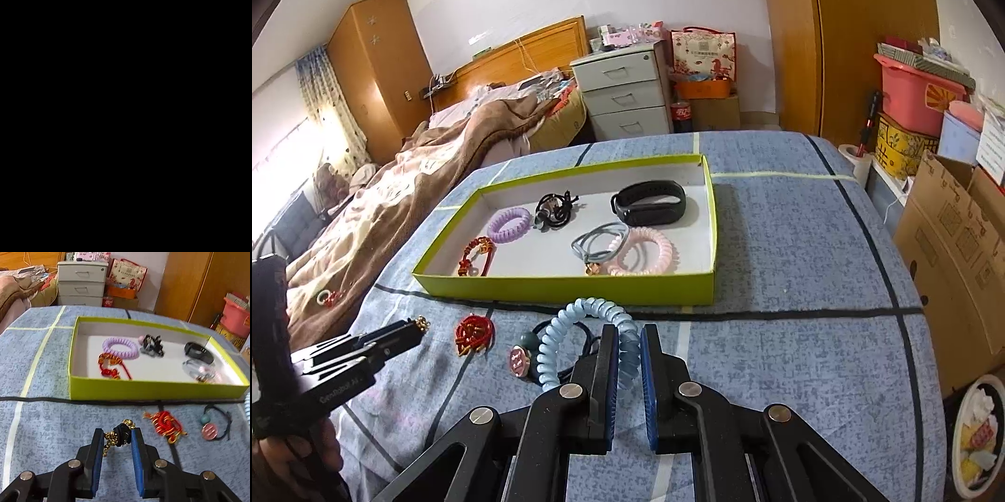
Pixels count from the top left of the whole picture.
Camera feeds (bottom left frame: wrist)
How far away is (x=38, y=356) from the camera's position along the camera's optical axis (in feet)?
0.644

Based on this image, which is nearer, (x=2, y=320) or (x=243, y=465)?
(x=243, y=465)

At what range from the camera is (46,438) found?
0.401ft

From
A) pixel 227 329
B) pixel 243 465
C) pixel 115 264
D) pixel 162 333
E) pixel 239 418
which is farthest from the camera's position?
pixel 115 264

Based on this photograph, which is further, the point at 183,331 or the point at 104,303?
the point at 104,303

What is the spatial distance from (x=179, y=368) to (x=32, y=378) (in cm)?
20.8

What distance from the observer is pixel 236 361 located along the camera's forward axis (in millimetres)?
329

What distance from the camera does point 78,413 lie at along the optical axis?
5.86 inches

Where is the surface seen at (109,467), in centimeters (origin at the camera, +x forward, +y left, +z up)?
(11.8, 1.3, -7.5)

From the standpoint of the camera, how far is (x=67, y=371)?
0.188 m

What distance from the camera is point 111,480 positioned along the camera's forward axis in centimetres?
11.0

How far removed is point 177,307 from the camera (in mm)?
1180

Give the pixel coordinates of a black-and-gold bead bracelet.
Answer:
(120, 434)

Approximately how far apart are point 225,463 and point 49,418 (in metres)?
0.198

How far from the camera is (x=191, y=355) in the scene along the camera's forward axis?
10.35 inches

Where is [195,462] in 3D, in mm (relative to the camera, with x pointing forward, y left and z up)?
(132, -73, -84)

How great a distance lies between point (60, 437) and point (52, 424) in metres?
0.016

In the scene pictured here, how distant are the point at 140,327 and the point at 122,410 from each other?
168 mm
